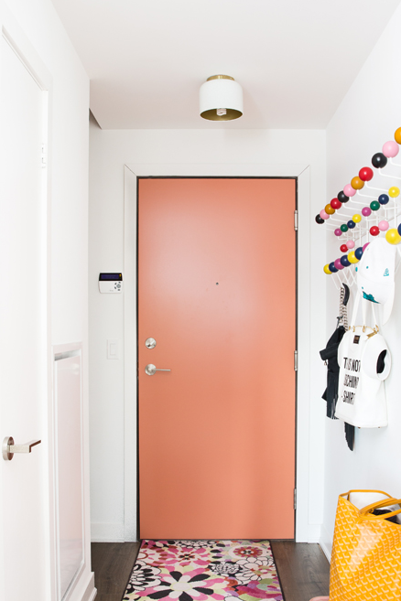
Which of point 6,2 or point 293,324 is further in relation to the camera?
point 293,324

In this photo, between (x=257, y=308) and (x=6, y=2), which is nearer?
(x=6, y=2)

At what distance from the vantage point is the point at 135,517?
307 cm

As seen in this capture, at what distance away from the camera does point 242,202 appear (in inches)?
123

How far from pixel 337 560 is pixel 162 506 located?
183 cm

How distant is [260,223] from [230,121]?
575mm

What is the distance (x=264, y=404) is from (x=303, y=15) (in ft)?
6.29

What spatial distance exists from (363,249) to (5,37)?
1354 millimetres

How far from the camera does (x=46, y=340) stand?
185 centimetres

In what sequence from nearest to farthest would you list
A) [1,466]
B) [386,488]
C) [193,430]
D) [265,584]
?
1. [1,466]
2. [386,488]
3. [265,584]
4. [193,430]

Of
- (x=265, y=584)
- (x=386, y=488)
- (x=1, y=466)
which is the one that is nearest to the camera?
(x=1, y=466)

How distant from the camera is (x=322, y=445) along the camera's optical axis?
3077 millimetres

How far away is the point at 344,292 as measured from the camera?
7.82 ft

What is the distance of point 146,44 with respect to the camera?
7.34 ft

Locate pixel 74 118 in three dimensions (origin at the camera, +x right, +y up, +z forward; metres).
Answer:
(-0.51, 0.73, 2.28)

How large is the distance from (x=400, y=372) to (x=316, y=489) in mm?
1528

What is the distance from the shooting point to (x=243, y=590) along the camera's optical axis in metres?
2.45

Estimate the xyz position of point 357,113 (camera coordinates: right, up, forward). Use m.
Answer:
(0.70, 0.82, 2.47)

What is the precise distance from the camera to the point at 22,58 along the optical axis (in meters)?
1.67

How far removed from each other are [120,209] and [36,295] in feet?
4.80

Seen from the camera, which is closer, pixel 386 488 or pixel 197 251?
pixel 386 488

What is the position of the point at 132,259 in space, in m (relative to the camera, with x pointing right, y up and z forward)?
(-0.38, 0.23, 3.15)

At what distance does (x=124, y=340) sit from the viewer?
313 centimetres
